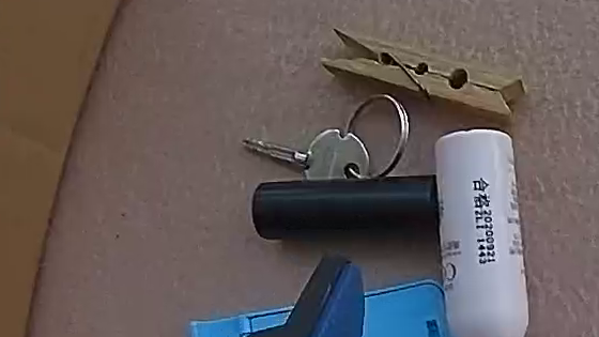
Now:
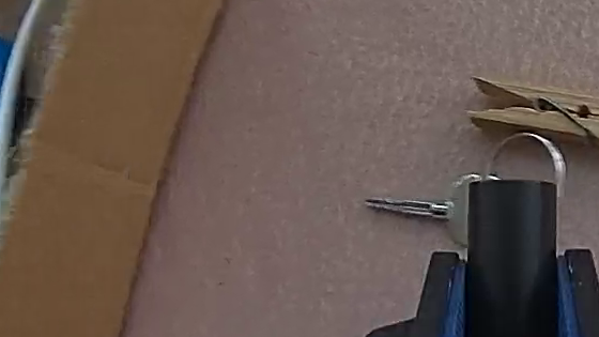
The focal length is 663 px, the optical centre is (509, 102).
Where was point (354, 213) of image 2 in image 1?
[230, 164]
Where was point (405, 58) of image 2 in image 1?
[279, 23]
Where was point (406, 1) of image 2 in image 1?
out of view
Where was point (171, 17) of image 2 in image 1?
out of view
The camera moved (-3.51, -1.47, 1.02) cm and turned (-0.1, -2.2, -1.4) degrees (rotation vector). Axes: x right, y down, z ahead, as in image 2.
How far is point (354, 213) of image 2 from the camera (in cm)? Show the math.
In image 1: (230, 164)
Lens distortion: too large to triangulate
Depth ≈ 18.5 cm
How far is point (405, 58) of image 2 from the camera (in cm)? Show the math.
In image 1: (279, 23)
Lens distortion: too large to triangulate
Depth ≈ 20.0 cm
